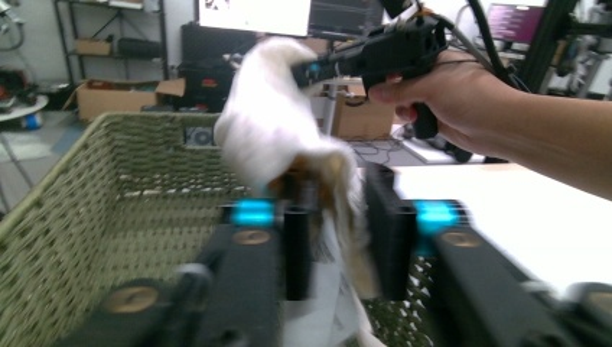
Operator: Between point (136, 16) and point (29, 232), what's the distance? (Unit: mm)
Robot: I'd say 3164 mm.
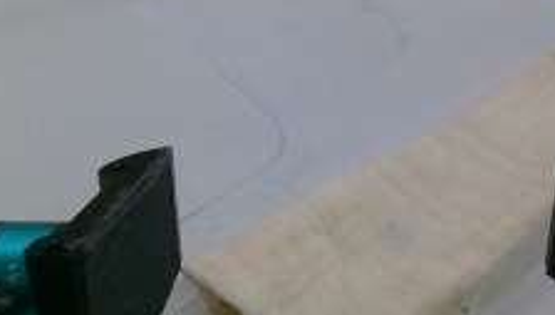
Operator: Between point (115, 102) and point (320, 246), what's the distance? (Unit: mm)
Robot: I'd say 130 mm.
